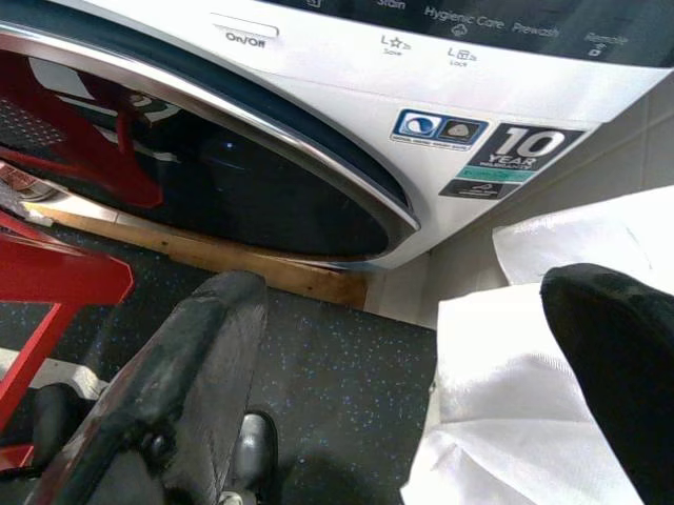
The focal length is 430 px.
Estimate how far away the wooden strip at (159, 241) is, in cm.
74.1
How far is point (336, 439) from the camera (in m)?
0.636
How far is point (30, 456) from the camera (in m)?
0.568
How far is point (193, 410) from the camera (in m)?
0.060
